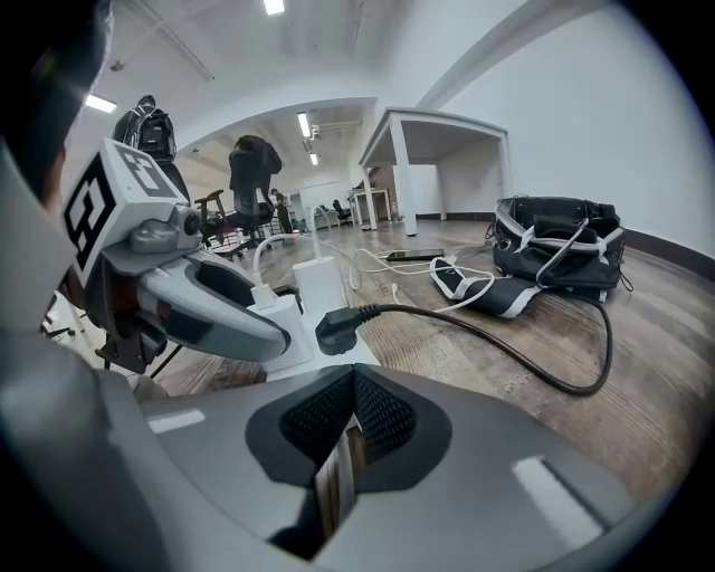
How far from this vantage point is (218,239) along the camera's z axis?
1746 mm

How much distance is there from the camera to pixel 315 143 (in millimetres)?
4475

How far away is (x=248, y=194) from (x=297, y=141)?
16.293 feet

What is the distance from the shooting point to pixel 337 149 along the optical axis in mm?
4720

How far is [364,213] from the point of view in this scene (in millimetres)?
4191

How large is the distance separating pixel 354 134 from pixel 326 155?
115.5 centimetres

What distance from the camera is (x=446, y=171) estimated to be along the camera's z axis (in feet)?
5.21

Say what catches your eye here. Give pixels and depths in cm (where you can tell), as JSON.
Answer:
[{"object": "strip", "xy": [325, 359], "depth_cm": 14.1}, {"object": "black bag", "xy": [559, 251]}]

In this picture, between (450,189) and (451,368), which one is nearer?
(451,368)

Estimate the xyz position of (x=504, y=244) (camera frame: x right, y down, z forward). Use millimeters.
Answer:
(303, -78, 274)

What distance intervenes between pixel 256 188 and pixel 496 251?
1.87 metres

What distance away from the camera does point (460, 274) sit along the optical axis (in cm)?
28.3

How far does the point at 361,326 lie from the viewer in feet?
0.71

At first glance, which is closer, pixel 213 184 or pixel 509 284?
pixel 509 284

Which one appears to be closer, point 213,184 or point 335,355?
point 335,355

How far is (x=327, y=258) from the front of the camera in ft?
0.67

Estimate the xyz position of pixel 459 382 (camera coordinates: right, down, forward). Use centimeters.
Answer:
(8.6, 8.3, 11.4)

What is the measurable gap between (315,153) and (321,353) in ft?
20.69
